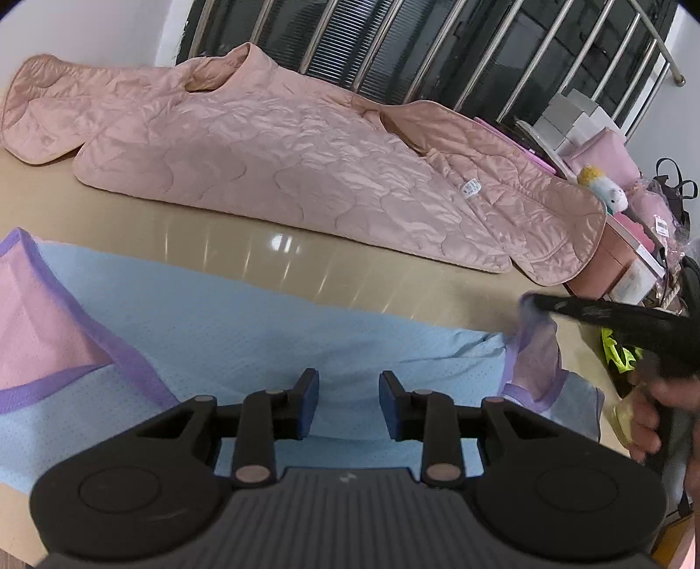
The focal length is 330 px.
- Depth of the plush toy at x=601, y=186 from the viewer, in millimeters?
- 455 mm, roughly.
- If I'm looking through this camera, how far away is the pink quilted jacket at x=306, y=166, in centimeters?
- That's 35.3 cm.
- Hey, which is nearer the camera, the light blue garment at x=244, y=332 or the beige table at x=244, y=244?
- Pretty sure it's the light blue garment.
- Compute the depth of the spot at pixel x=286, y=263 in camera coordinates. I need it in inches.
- Estimated at 9.3 in.
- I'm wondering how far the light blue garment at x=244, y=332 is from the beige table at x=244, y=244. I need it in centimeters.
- roughly 8.7 cm
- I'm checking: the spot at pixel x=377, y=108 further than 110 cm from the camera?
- No.
